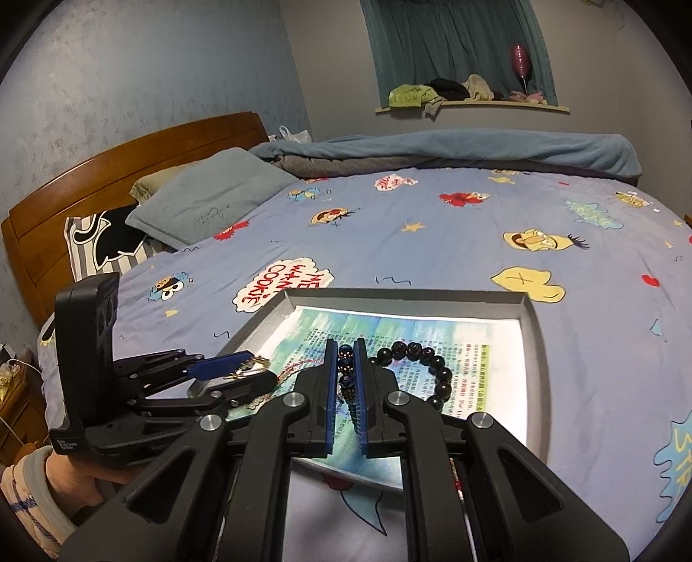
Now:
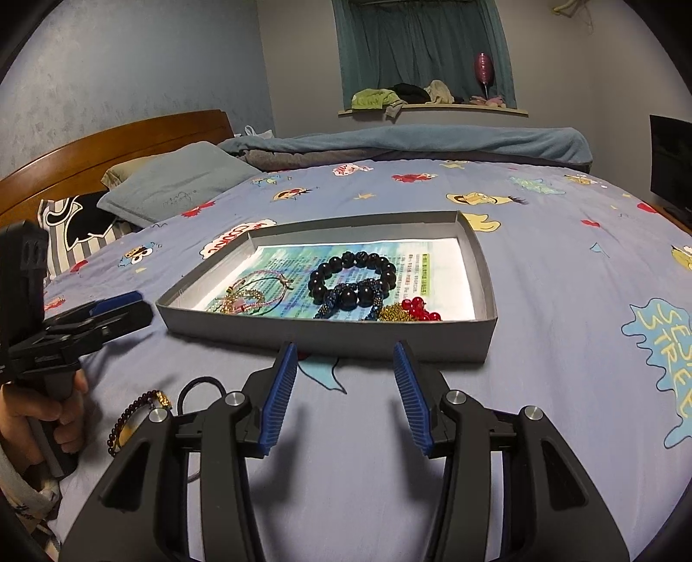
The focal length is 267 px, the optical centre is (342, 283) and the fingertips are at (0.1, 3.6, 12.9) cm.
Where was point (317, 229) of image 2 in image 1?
[364, 298]
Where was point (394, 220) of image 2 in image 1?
[452, 298]
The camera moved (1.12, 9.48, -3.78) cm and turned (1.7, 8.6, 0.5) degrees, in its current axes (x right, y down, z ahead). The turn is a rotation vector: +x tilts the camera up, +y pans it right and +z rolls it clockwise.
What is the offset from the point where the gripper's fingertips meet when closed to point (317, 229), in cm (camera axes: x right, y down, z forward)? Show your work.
Match in image 1: (364, 298)
Lens distortion: small
With the camera's turn undone = (364, 298) rotated by (-1.7, -8.6, -0.5) degrees = (324, 306)
Parallax in y = 306 - 229 = 77 px
Pixels from centre = 306 - 283 = 23 px
Depth = (focal length · move down - pixels from centre · move ahead) / parallax = (267 · 9.48 - 23 · (-3.78)) / 77 = (2531.16 - (-86.94)) / 77 = 2618.1 / 77 = 34.0 cm
Right of the camera ≈ -3.3 cm
Down from the camera ≈ -7.1 cm
Offset = (right, down, depth) - fingertips = (-3.3, -7.1, 34.0) - (0.1, 3.6, 12.9) = (-3.4, -10.7, 21.1) cm
Between the fingers? no
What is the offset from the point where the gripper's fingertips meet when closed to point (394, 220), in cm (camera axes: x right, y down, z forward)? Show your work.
Match in image 1: (452, 298)
Lens distortion: small
With the camera's turn undone = (452, 298) rotated by (-1.7, -8.6, -0.5) degrees = (408, 304)
Parallax in y = 304 - 220 = 84 px
Pixels from centre = 304 - 283 = 21 px
Depth = (focal length · move down - pixels from centre · move ahead) / parallax = (267 · 9.48 - 21 · (-3.78)) / 84 = (2531.16 - (-79.38)) / 84 = 2610.54 / 84 = 31.1 cm
Right of the camera ≈ 6.2 cm
Down from the camera ≈ -7.6 cm
Offset = (right, down, depth) - fingertips = (6.2, -7.6, 31.1) - (0.1, 3.6, 12.9) = (6.1, -11.2, 18.2) cm
Between the fingers? no
